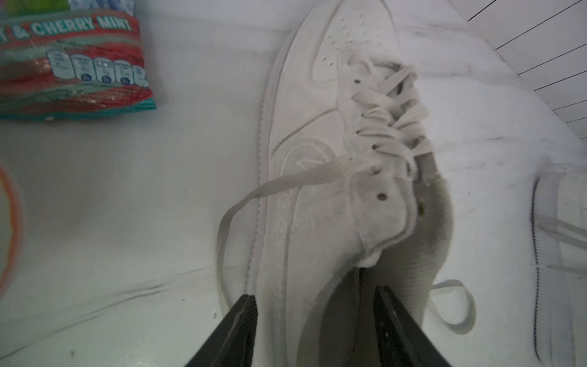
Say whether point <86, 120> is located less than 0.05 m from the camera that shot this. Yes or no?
No

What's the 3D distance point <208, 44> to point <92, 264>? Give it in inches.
5.7 in

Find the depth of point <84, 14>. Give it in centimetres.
10.7 cm

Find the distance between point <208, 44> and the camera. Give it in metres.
0.144 m

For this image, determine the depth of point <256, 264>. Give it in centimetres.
14.2 cm

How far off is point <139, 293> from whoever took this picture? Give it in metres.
0.122 m

